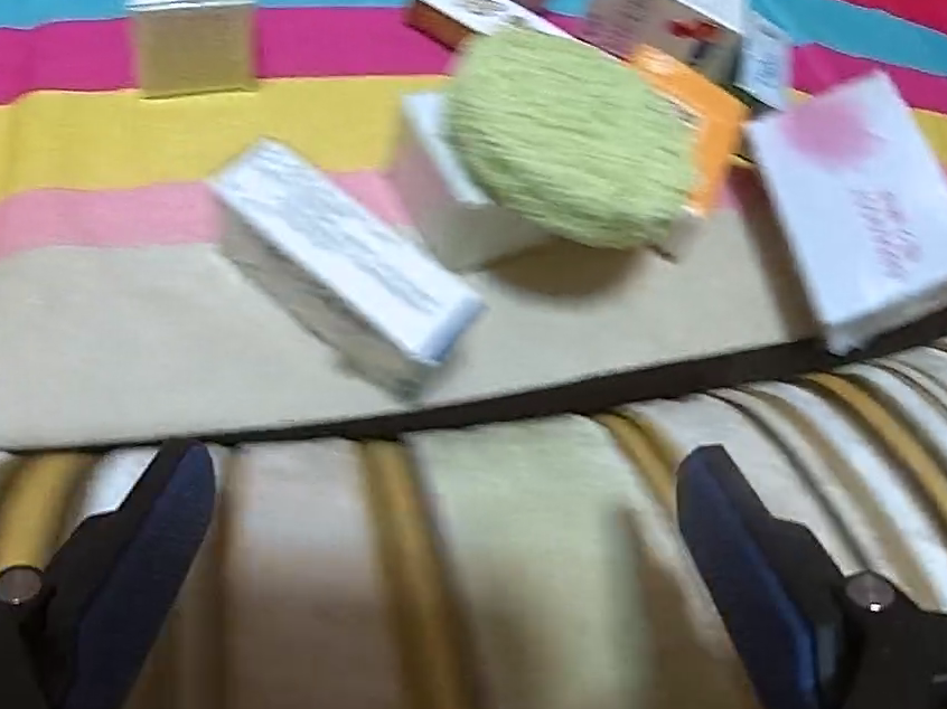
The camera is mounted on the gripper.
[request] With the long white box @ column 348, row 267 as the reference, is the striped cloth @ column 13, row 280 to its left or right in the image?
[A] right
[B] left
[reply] B
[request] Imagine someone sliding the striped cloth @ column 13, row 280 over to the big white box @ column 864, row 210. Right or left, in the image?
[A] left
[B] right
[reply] B
